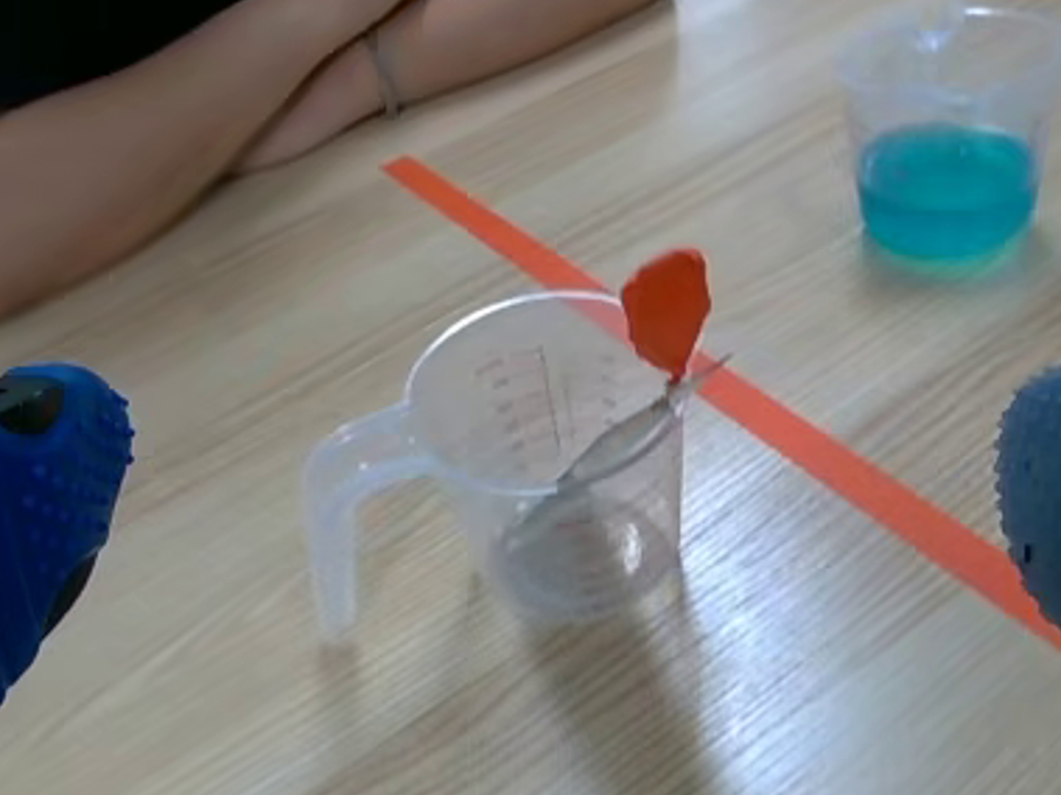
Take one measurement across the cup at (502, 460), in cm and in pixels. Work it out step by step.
Real span: about 12.2 cm
Opposite edges: (306, 473), (681, 450)
Apparent span = sqrt((681 - 306)^2 + (473 - 450)^2) = 376 px
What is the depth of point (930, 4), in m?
0.693
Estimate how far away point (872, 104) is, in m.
0.468
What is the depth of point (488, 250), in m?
0.571
